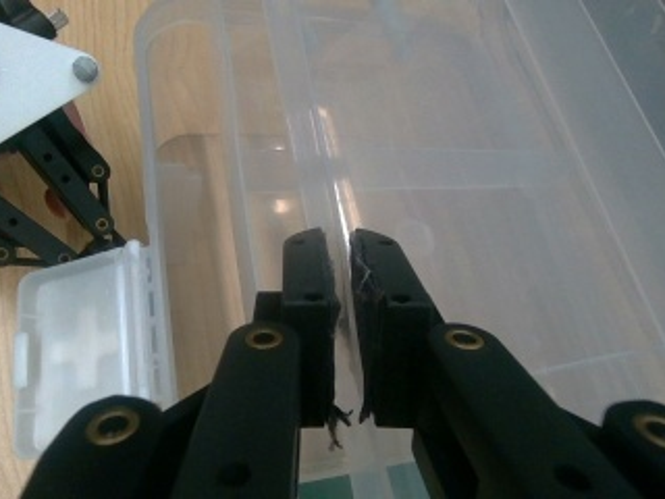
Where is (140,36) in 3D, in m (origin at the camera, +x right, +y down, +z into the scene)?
(-0.089, -0.099, 0.201)

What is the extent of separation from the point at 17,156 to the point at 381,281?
0.855 ft

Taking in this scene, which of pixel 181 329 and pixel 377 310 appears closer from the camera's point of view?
pixel 377 310

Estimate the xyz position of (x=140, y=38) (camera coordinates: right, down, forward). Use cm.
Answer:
(-8.9, -9.8, 20.1)

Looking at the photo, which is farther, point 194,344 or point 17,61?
point 194,344

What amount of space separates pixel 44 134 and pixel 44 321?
7.4 centimetres

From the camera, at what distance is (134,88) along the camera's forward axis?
29.7 cm

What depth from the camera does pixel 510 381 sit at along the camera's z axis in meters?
0.065

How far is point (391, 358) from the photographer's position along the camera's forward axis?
8.0 cm

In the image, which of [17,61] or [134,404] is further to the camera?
[17,61]

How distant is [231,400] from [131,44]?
0.329 m

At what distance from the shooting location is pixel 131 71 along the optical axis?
30.1 cm

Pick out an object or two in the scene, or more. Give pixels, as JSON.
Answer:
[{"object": "box", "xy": [528, 208]}]

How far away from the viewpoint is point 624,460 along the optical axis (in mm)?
58

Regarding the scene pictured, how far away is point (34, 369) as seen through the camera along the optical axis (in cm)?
15.3

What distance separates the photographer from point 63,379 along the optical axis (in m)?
0.156

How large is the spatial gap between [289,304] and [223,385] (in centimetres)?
2.2

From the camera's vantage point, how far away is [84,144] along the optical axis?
0.177m
